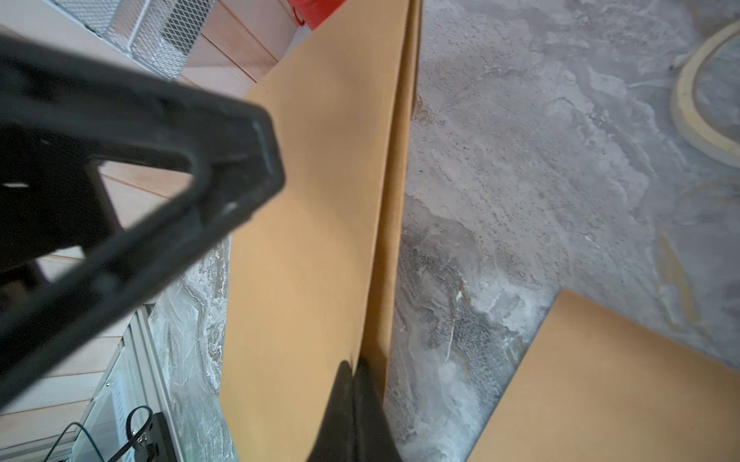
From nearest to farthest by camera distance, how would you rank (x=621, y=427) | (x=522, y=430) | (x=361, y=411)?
(x=361, y=411) < (x=621, y=427) < (x=522, y=430)

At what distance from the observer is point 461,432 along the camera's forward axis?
17.8 centimetres

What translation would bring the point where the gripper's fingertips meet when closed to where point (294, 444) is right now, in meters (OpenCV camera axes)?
(-0.033, 0.058, 0.043)

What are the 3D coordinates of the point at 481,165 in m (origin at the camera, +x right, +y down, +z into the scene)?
(0.106, -0.049, 0.216)

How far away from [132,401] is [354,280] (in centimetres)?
56.2

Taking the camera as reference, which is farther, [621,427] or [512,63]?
[512,63]

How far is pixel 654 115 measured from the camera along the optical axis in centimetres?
16.4

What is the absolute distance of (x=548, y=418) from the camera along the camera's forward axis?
155mm

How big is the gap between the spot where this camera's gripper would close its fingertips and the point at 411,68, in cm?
9.7

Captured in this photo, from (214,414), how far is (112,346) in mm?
365

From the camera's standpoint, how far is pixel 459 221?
0.704 ft

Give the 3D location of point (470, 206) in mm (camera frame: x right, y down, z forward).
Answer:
(95, -17, 213)

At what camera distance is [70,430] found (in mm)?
522

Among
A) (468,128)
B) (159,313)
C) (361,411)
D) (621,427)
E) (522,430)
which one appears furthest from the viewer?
(159,313)

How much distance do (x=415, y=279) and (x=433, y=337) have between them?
0.148 feet

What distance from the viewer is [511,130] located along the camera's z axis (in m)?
0.210

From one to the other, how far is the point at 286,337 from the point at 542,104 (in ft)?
0.797

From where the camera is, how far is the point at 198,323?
0.389 m

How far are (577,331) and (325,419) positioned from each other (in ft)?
0.557

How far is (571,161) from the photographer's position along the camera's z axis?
182 mm

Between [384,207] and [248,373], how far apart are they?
171mm

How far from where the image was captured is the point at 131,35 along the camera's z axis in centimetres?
28.4

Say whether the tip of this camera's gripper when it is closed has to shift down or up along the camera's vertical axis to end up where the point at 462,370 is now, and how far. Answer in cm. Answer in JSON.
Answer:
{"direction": "down", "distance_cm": 4.6}

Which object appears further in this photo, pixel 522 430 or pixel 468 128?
pixel 468 128

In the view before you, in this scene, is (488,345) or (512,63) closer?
(488,345)

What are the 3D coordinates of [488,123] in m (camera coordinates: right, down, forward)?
(0.115, -0.084, 0.221)

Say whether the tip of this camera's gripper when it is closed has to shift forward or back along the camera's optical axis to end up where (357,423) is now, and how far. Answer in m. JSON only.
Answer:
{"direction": "back", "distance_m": 0.029}
